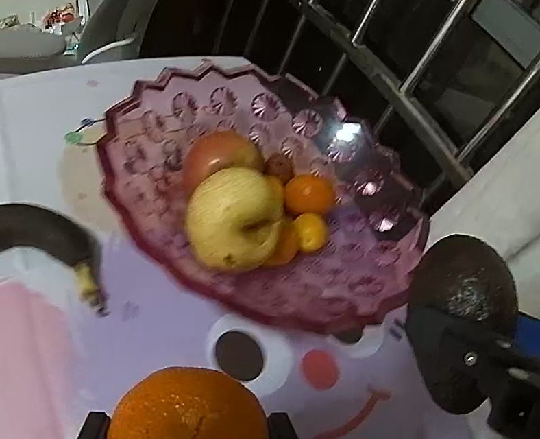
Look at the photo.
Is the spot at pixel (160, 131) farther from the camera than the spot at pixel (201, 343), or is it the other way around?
The spot at pixel (160, 131).
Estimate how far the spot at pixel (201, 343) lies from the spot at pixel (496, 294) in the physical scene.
About 202 mm.
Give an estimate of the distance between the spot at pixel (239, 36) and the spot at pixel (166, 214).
About 633 mm.
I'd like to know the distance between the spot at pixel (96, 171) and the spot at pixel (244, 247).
About 165 mm.
